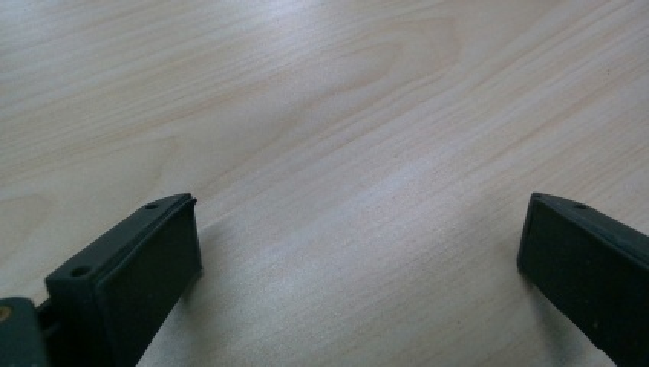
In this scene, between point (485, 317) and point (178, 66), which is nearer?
point (485, 317)

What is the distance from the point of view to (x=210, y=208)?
104 mm

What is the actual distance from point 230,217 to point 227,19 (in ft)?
0.309

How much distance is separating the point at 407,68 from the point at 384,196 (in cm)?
5.8

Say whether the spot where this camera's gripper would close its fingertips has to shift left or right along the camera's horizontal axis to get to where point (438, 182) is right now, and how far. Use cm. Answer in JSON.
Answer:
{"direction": "right", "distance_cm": 2.7}

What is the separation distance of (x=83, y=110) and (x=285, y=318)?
0.106 metres

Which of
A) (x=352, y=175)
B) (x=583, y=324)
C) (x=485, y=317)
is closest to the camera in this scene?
(x=583, y=324)

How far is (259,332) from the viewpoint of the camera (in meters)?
0.088

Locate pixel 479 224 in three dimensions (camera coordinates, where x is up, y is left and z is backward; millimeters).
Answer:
(-12, -48, -102)

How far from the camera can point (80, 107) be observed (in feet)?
0.402

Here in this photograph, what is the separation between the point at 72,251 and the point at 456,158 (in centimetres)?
12.4

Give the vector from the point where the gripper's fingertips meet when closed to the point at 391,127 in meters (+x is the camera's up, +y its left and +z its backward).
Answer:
(0.027, -0.014, -0.005)

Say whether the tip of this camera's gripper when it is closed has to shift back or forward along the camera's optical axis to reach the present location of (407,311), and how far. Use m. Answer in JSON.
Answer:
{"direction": "back", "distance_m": 0.023}

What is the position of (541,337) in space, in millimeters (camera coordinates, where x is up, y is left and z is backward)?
(-41, -57, -87)

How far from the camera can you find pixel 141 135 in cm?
11.7

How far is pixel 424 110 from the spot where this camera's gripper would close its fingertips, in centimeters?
4.4

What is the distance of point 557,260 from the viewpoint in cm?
7.4

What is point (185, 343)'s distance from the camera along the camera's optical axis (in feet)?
0.284

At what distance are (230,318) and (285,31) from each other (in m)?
0.114

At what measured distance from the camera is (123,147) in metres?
0.115

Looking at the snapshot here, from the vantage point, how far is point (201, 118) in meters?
0.120

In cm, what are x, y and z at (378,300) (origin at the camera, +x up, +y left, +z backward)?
(-3.2, -1.5, -9.1)

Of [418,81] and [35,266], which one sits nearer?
[35,266]

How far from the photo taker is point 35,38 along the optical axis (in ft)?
0.456

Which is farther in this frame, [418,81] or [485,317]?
[418,81]

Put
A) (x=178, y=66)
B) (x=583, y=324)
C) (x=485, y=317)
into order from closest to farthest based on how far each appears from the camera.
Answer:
(x=583, y=324)
(x=485, y=317)
(x=178, y=66)

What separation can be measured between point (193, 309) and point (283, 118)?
0.069m
